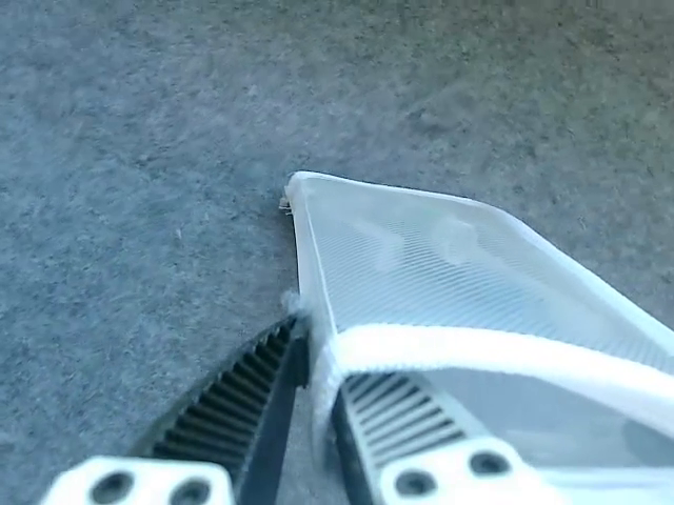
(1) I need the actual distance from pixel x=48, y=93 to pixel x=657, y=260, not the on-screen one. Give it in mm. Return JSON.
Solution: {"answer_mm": 414}
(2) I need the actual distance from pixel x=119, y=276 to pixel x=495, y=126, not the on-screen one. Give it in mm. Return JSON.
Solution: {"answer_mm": 263}
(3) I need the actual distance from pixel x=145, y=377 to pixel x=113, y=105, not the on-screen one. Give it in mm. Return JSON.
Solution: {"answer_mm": 180}
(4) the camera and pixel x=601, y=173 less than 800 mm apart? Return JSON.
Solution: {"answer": true}
